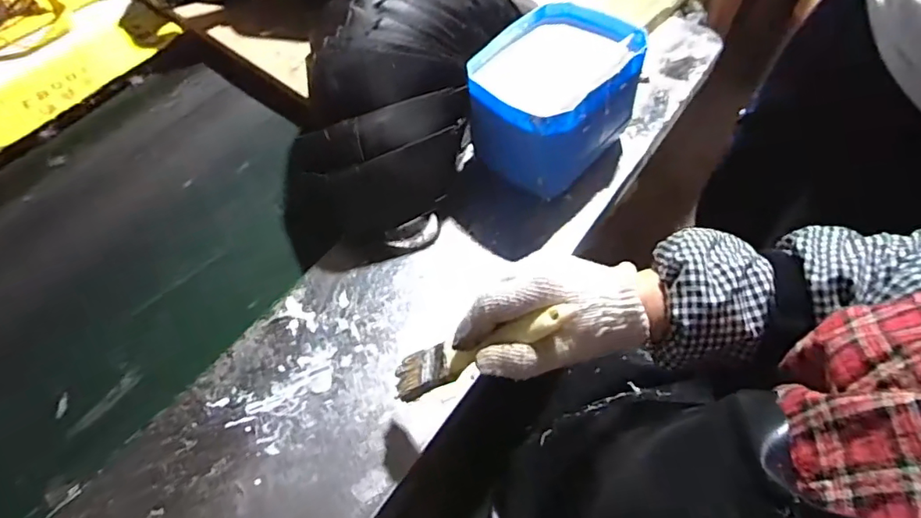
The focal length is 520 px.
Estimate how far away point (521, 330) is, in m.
0.37
